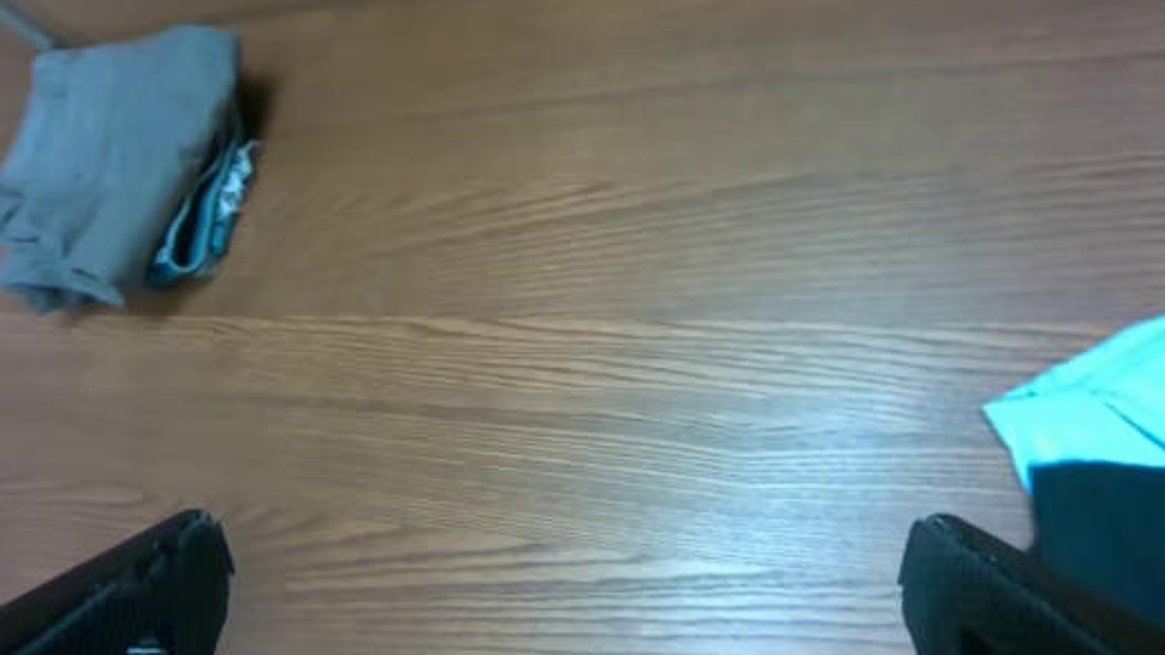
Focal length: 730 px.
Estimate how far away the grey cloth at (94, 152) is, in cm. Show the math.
Actual size ≈ 28.3 cm
Edge pixels: (18, 293), (159, 35)
Size in the image = sqrt((159 - 18)^2 + (293 - 35)^2) = 294 px
Distance from the camera = focal length * actual size / size in the image = 730 * 28.3 / 294 = 70.3 cm
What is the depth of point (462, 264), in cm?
61.0
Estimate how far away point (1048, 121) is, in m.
0.501
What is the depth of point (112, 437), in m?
0.656
